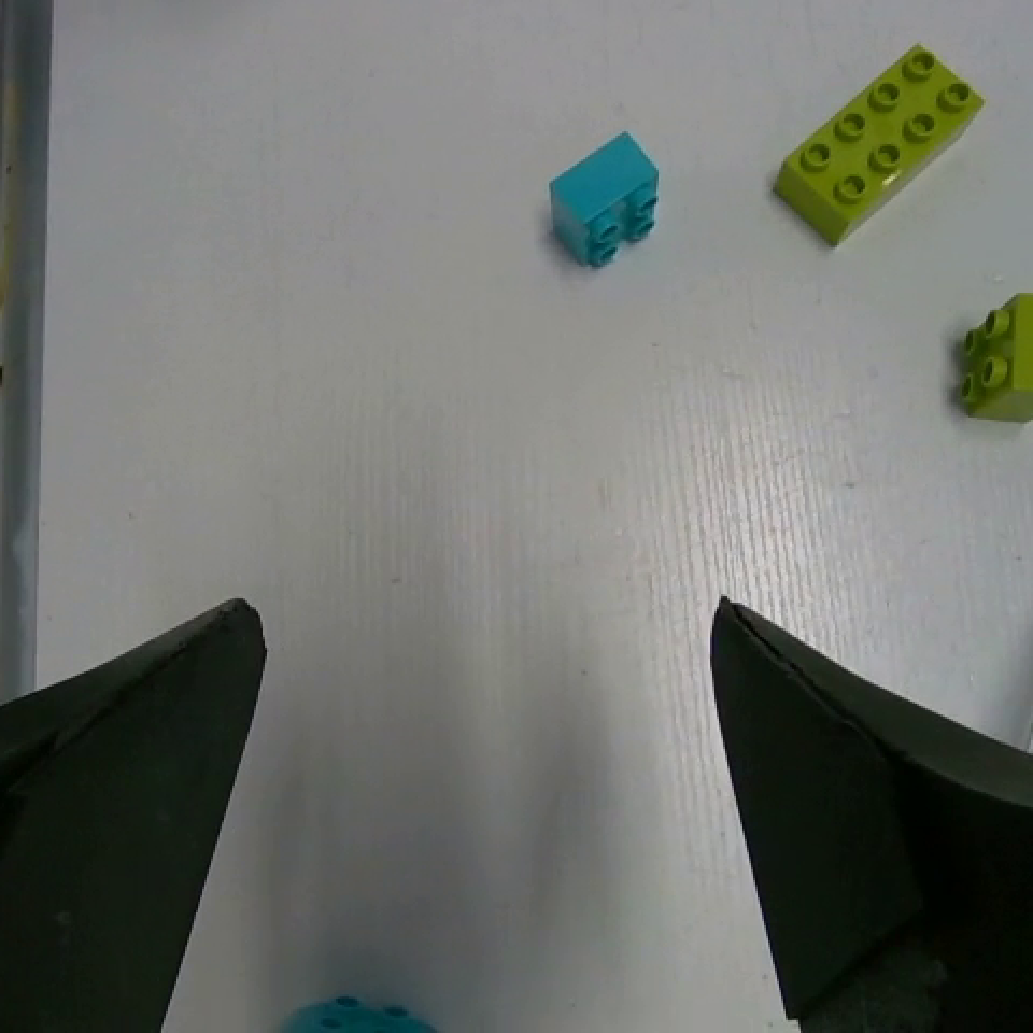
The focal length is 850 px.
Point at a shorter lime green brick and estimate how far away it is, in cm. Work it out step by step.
Location: (1025, 345)
Edge pixels: (1017, 421), (1025, 294)
Size in pixels = sqrt((1025 - 1017)^2 + (421 - 294)^2) = 127 px
Actual size: about 4.1 cm
Depth = focal length * actual size / size in pixels = 850 * 4.1 / 127 = 27.4 cm
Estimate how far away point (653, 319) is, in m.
0.301
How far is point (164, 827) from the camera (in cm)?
11.1
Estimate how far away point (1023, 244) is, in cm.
29.2
